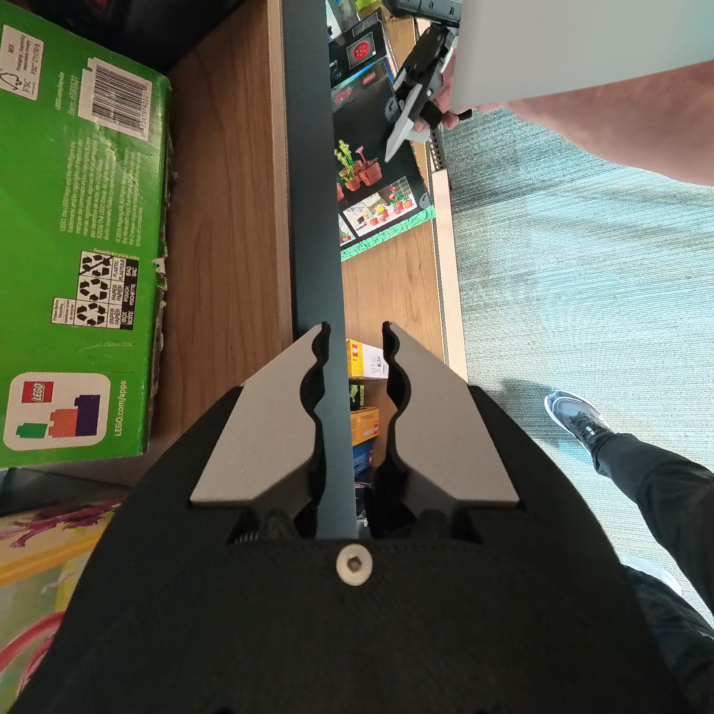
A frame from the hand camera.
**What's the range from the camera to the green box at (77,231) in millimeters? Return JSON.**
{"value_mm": 130}

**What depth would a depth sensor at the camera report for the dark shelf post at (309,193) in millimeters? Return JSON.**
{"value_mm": 164}

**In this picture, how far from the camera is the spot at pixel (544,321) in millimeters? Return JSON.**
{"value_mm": 1114}

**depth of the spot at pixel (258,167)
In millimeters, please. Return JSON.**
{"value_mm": 145}

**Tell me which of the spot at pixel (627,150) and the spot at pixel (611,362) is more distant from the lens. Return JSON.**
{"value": "spot at pixel (611,362)"}

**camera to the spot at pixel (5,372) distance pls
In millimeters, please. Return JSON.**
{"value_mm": 114}

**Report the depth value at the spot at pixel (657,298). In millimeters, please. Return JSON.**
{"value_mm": 988}

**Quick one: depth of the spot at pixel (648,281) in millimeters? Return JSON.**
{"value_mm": 1001}

